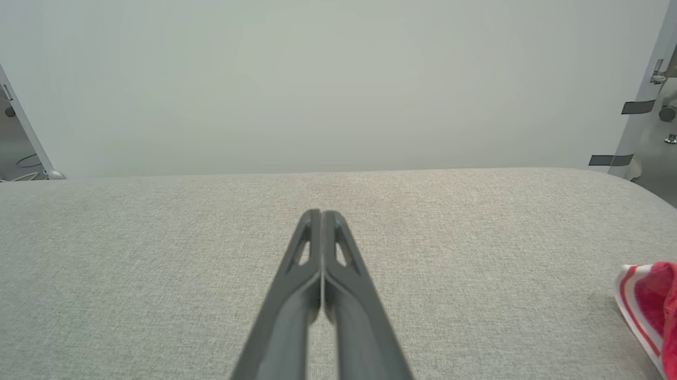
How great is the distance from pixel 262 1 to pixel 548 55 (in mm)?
451

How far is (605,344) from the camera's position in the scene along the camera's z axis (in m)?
0.239

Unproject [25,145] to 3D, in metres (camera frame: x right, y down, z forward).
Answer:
(-1.672, -0.240, 1.703)

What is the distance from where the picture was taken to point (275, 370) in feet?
0.195

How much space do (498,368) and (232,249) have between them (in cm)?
22.8

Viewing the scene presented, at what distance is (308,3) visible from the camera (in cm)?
54.3

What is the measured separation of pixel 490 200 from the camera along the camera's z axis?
39.3 cm

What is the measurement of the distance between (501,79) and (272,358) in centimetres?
61.6

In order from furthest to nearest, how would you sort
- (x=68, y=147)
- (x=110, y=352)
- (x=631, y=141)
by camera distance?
(x=68, y=147), (x=631, y=141), (x=110, y=352)

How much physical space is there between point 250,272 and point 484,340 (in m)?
0.183

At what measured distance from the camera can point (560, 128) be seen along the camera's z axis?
1.996ft

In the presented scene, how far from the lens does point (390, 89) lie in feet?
1.977

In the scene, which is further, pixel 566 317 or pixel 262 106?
pixel 262 106

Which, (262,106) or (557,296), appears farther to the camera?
(262,106)

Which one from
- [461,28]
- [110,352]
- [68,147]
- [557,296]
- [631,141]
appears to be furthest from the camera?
[68,147]

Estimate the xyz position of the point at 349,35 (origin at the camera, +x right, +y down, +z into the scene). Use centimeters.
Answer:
(1.7, -24.8, 56.3)

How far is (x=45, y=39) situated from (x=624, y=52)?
3.271 ft

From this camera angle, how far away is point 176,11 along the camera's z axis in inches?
22.42

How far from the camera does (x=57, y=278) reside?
0.963 ft

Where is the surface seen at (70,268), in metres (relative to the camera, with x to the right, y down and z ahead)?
(-0.249, 0.074, 0.303)

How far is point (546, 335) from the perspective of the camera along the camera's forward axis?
0.244 metres

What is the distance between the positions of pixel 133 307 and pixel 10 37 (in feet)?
2.380

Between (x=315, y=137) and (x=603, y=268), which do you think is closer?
(x=603, y=268)
